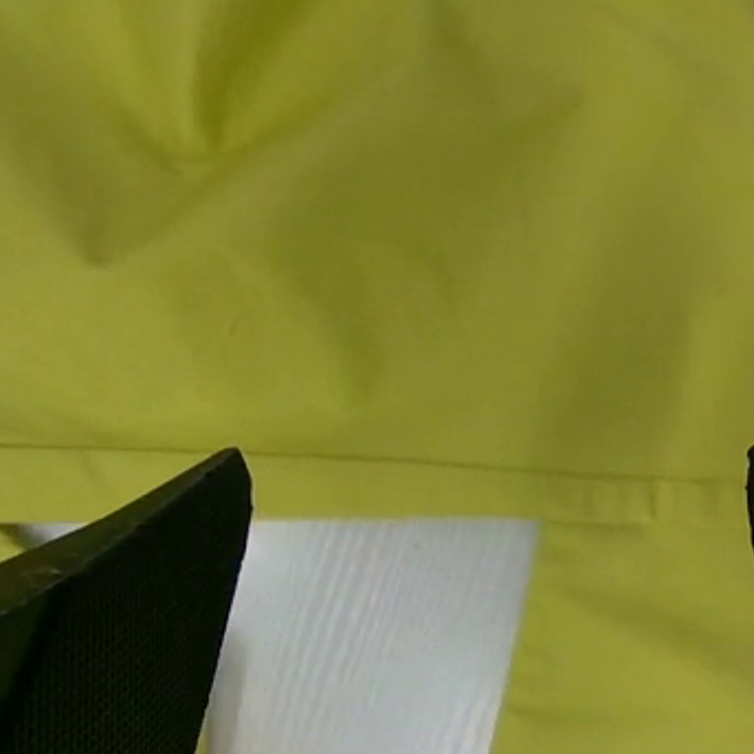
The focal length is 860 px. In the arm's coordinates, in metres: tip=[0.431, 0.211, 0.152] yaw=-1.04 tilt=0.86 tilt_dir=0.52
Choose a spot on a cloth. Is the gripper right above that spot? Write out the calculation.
Cloth: at (409, 170)
Where the gripper would land: (493, 409)
Error right in the image: about -0.026 m
Error up in the image: about 0.079 m
Image right, in the arm's axes = (cos(yaw), sin(yaw)) = (cos(-1.04), sin(-1.04)) = (0.506, -0.862)
Image up, in the arm's axes = (-sin(yaw), cos(yaw)) = (0.862, 0.506)
Move = error right * image right + error up * image up = -0.026 * (0.506, -0.862) + 0.079 * (0.862, 0.506) = (0.055, 0.062) m
Target = tip + move = (0.431, 0.211) + (0.055, 0.062) = (0.486, 0.273) m
Length of the move = sqrt(0.055^2 + 0.062^2) = 0.083 m
Lined up (within 0.02 m)? 0.083 >= 0.02, so no
